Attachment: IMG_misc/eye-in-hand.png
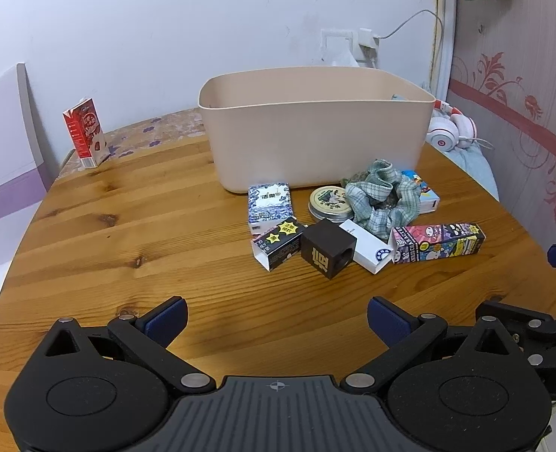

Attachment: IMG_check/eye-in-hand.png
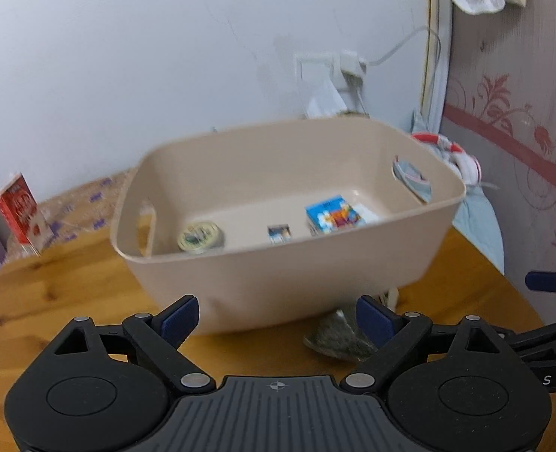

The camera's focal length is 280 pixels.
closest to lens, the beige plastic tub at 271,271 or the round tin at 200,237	beige plastic tub
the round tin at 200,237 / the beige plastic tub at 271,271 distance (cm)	17.2
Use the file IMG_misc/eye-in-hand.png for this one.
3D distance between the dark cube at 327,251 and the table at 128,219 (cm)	26.1
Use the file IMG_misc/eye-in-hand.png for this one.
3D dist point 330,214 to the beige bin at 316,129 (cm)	9.2
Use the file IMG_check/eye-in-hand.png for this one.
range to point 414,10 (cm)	50.3
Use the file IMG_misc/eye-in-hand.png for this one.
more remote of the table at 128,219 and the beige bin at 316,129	table
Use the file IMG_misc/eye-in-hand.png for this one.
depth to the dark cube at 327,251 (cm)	23.6
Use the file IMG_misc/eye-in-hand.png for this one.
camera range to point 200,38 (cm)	54.8
